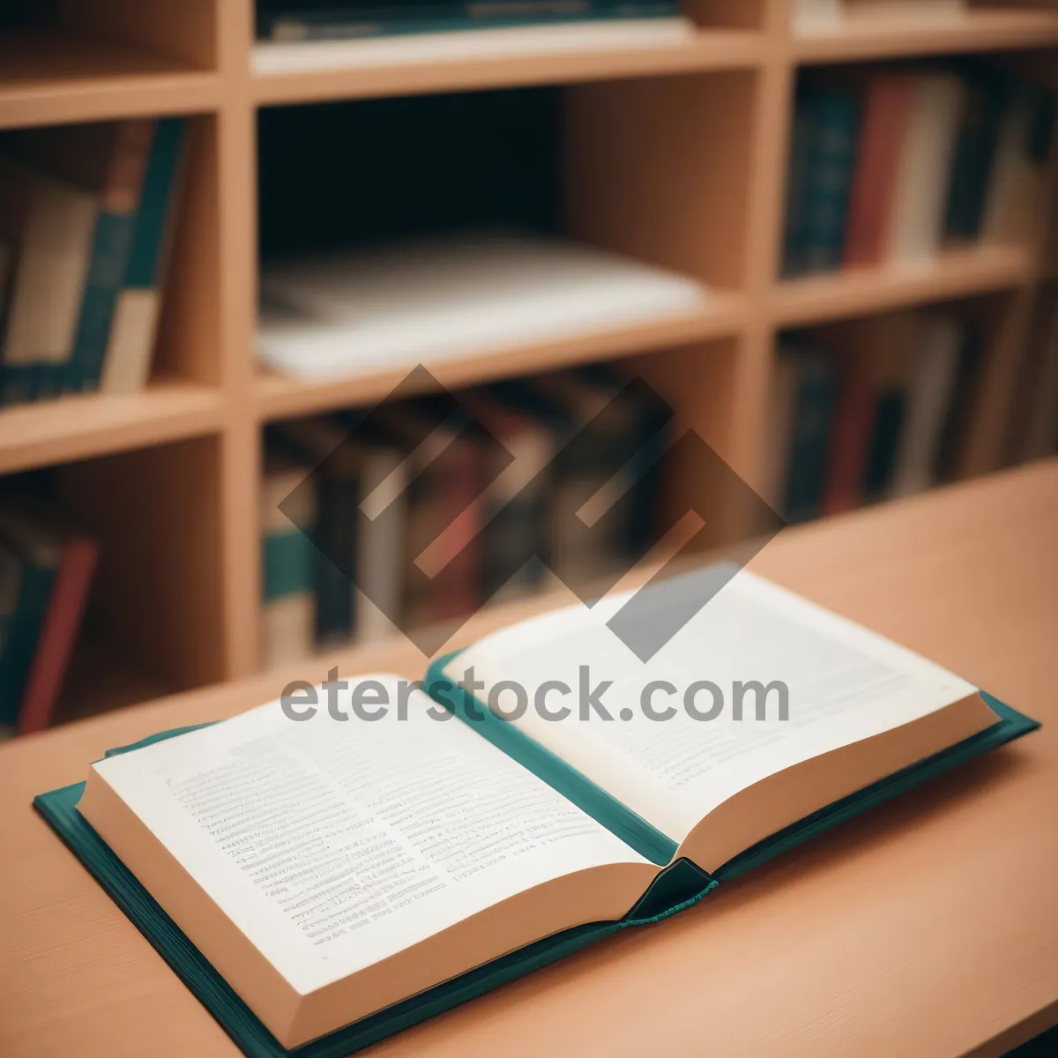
camera depth of the red book on shelf located at (58, 634)	5.6 feet
camera depth of the blue book on shelf located at (134, 265)	5.3 feet
the red book on shelf located at (58, 634)_width	0.1 feet
